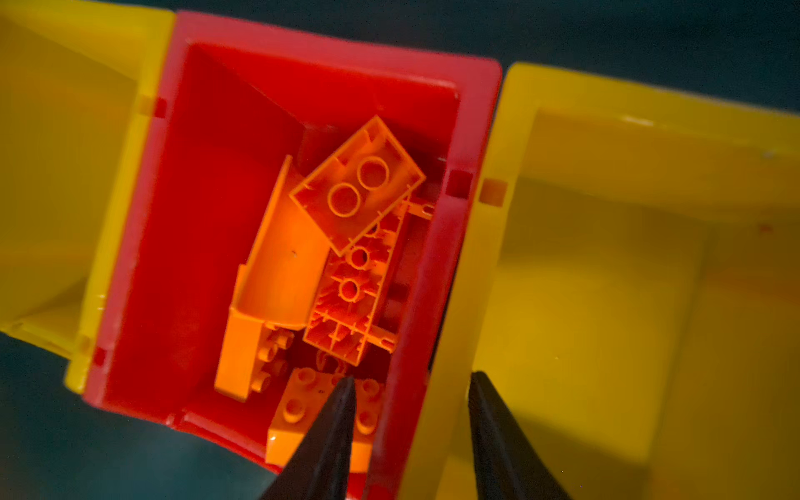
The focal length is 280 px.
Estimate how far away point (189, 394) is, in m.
0.128
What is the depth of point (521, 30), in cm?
15.8
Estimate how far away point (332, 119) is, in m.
0.136
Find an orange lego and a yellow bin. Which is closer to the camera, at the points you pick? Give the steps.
Orange lego: pixel (371, 174), depth ≈ 11.6 cm
Yellow bin: pixel (623, 311), depth ≈ 13.9 cm
Comparison: 11.6 < 13.9
Closer to the camera: orange lego
